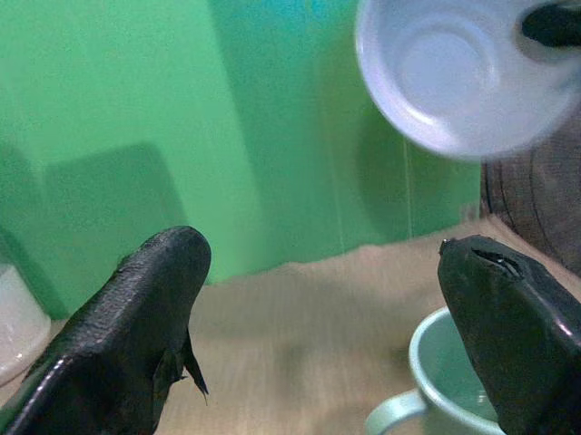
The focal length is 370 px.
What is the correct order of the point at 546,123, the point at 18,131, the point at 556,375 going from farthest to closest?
the point at 18,131, the point at 546,123, the point at 556,375

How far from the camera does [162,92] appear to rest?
34.4 cm

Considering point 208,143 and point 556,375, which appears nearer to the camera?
point 556,375

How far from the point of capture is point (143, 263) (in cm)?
7.5

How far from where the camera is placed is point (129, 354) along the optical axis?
0.06 m

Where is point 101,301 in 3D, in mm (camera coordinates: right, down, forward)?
(-34, 15, 65)

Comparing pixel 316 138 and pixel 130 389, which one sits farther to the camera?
pixel 316 138

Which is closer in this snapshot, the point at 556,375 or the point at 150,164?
the point at 556,375

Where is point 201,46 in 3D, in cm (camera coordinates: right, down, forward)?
(-8.2, -15.3, 33.1)

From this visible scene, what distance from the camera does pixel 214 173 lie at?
381 millimetres

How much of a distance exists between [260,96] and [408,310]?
24.0 cm

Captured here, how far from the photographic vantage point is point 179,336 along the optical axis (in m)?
0.08

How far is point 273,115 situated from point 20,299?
11.63 inches

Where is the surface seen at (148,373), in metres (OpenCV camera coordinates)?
(-0.026, 0.029, 0.067)

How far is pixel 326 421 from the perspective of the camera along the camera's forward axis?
25.3 cm

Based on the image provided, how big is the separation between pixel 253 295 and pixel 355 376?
0.15 metres

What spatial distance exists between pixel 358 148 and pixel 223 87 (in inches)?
5.73

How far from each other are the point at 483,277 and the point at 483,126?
0.850 feet

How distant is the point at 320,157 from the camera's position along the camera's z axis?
38.3 centimetres

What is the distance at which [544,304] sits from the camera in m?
0.07

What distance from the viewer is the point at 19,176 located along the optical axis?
36.3 cm

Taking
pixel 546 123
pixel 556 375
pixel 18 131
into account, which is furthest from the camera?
pixel 18 131
